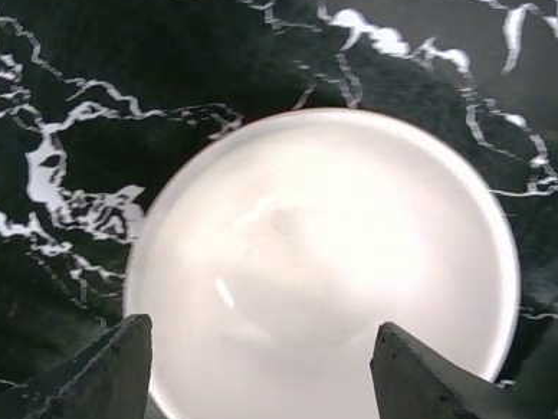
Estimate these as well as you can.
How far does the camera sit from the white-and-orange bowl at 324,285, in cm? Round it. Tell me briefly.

From the lens, the white-and-orange bowl at 324,285 is about 20 cm away.

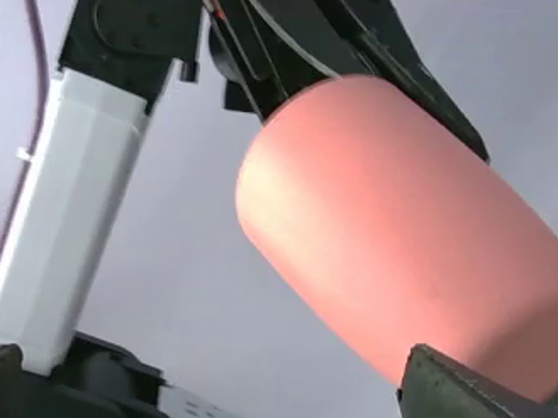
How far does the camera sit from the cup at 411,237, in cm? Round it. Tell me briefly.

From the lens, the cup at 411,237 is about 19 cm away.

